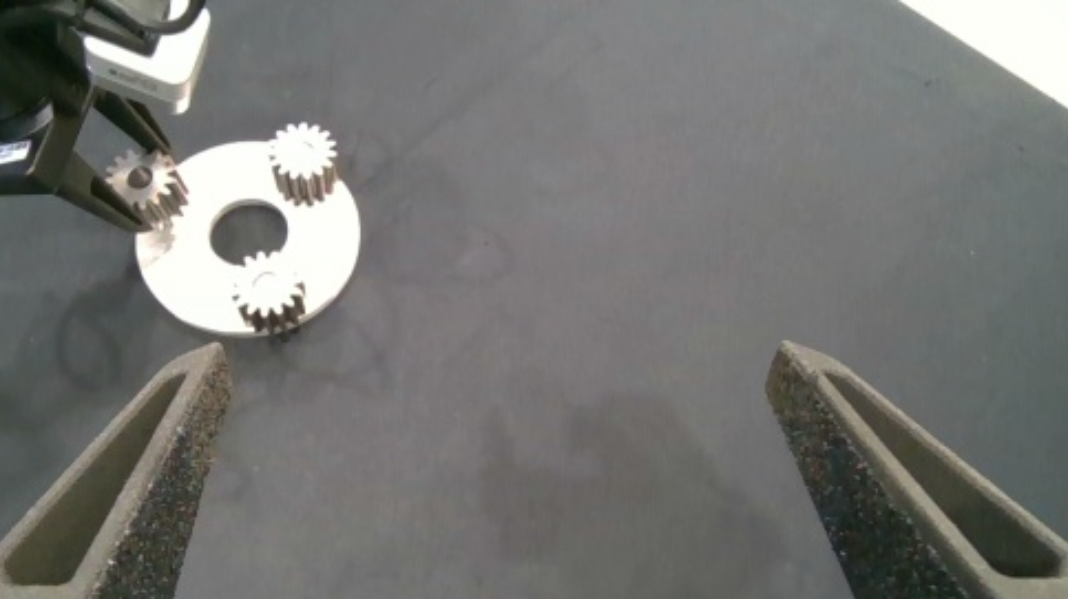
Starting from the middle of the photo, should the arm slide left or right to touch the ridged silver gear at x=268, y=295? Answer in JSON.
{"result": "left"}
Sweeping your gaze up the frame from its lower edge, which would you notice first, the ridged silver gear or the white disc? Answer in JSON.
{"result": "the ridged silver gear"}
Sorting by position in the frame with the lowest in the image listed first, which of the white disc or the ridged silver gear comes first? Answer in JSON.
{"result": "the ridged silver gear"}
